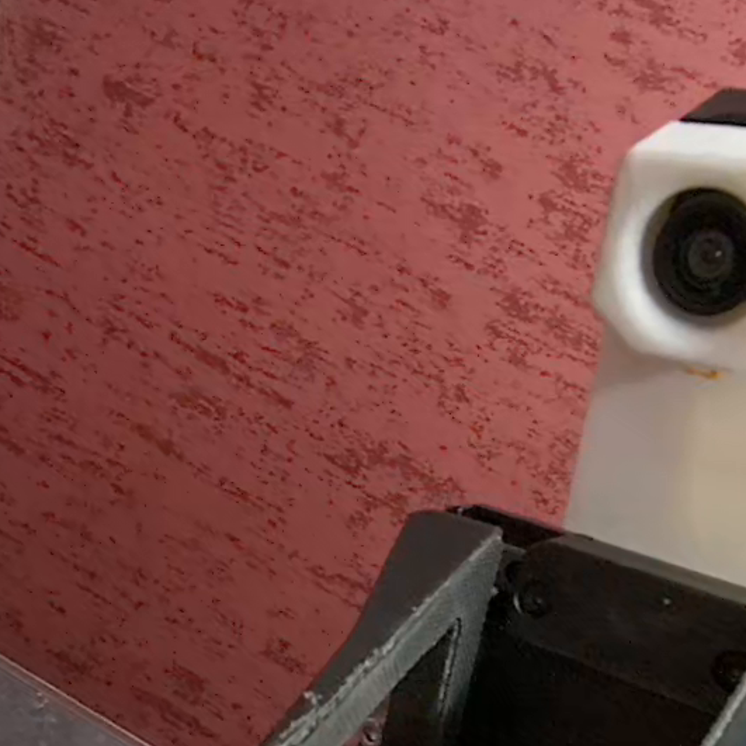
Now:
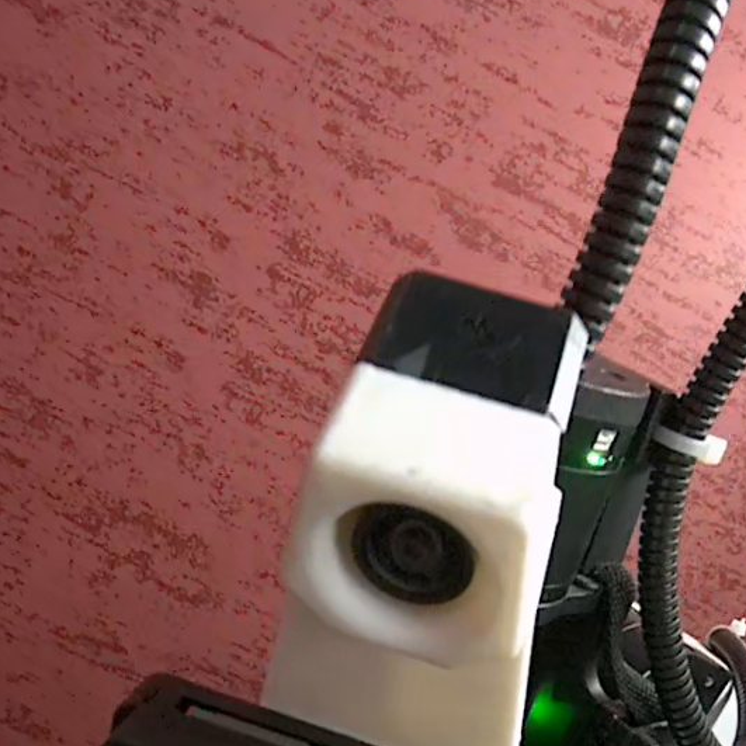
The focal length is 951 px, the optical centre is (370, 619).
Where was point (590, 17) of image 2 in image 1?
out of view
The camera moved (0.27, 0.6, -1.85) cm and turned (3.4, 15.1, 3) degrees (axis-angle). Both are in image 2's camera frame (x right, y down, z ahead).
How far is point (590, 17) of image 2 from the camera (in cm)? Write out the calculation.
In image 1: out of view, so can't triangulate
Depth by eye ≈ 64.1 cm
